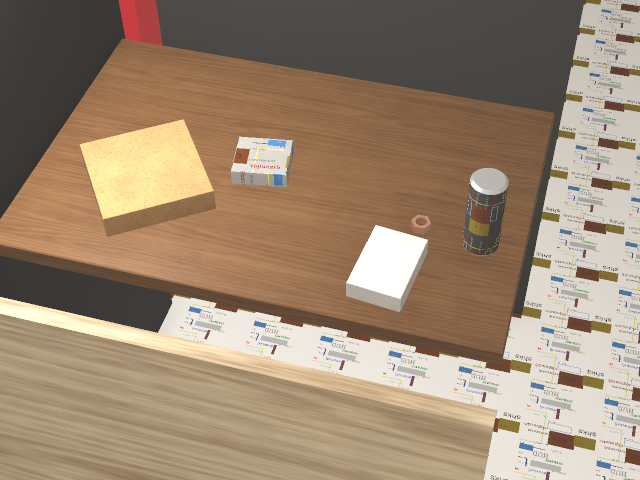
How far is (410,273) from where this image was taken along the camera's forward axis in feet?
4.961

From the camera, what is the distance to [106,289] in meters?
2.101

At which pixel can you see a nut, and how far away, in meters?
[421, 220], 1.614 meters

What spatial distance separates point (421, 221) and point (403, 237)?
6.9 cm

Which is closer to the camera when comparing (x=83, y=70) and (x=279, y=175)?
(x=279, y=175)

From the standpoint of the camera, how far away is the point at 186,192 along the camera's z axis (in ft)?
5.296

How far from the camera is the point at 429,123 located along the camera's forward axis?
5.816ft

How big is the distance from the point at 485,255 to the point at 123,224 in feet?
1.754

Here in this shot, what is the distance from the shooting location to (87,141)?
1753 millimetres

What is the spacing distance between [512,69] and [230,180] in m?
0.619

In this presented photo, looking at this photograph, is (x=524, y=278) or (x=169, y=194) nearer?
(x=169, y=194)

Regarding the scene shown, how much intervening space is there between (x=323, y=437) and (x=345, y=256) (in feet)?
1.682

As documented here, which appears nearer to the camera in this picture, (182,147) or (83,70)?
(182,147)

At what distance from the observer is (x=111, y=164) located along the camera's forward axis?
1.658m

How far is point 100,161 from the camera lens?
65.46 inches

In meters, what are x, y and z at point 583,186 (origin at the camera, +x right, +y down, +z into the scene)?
(0.671, -0.136, 2.751)

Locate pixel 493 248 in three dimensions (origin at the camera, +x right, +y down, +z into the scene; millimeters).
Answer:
(251, 12, 1563)

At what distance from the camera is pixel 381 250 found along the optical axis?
1542mm
